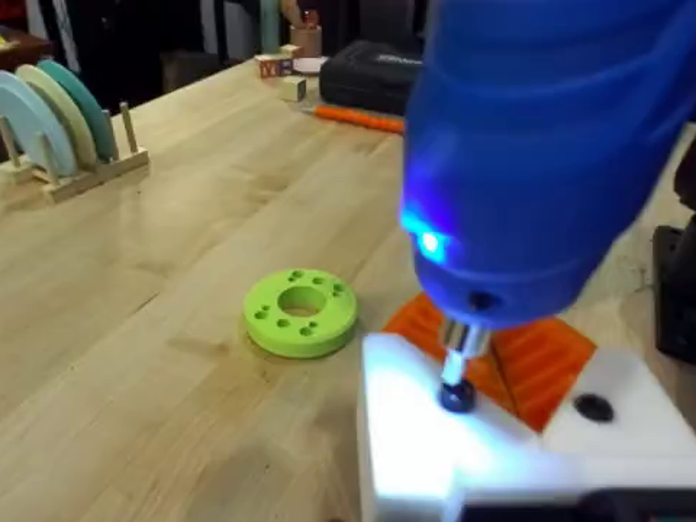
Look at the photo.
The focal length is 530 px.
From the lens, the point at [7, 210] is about 0.53 m away.
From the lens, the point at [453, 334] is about 0.11 m away.
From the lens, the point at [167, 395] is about 0.36 m away.
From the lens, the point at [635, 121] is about 0.09 m away.
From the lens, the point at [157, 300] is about 0.43 m away.
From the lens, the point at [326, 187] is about 0.61 m away.
